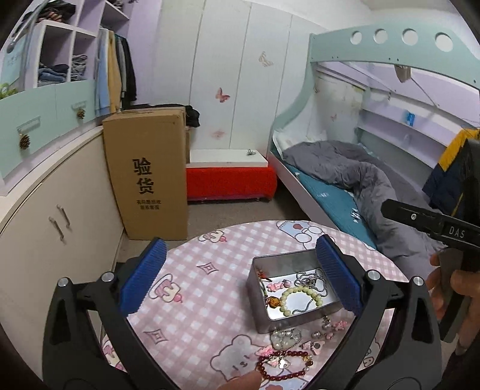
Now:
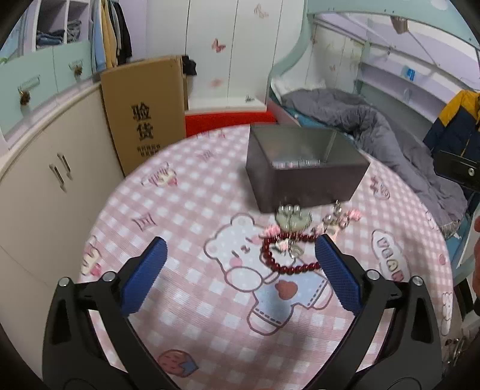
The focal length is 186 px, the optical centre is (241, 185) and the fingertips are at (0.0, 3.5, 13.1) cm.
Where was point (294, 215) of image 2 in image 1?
[286, 337]
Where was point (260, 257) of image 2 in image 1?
[255, 369]
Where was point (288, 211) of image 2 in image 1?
[281, 334]
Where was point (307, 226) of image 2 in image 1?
[297, 343]
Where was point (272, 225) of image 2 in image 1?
[266, 345]
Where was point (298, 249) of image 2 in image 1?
[286, 361]
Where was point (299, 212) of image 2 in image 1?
[291, 334]
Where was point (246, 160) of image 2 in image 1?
[246, 280]
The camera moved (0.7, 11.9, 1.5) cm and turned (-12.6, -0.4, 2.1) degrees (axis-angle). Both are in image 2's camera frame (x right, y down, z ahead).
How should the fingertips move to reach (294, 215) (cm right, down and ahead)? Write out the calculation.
In image 1: (286, 337)
Lens distortion: too large to triangulate
Depth ~ 20.2 cm
Right of the camera ~ 6.0 cm
Down from the camera ~ 3.5 cm
Offset = (right, down, depth) - fingertips = (6.0, 3.5, 20.2) - (0.0, 3.5, 13.1) = (6.0, 0.0, 7.1) cm
Between the fingers? no
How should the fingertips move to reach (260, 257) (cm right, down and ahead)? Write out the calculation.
In image 1: (255, 369)
Lens distortion: too large to triangulate
Depth ~ 16.9 cm
Right of the camera ~ 1.8 cm
Down from the camera ~ 7.0 cm
Offset = (right, down, depth) - fingertips = (1.8, 7.0, 16.9) - (0.0, 3.5, 13.1) = (1.8, 3.5, 3.8) cm
Between the fingers? no
